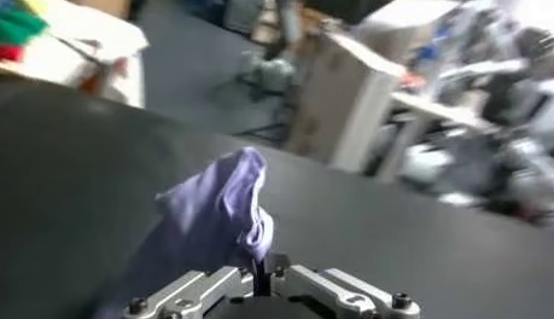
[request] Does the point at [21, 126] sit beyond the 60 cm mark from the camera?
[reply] no
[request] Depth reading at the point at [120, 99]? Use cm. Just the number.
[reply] 115.8
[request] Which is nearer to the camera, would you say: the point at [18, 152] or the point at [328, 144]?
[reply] point at [18, 152]
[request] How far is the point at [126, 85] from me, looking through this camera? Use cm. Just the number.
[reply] 115.2
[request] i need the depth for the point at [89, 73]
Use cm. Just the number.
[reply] 76.5
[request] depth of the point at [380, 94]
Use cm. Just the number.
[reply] 136.6
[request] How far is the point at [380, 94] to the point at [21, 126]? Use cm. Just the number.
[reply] 113.4
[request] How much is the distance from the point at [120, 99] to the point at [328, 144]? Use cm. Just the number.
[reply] 77.8
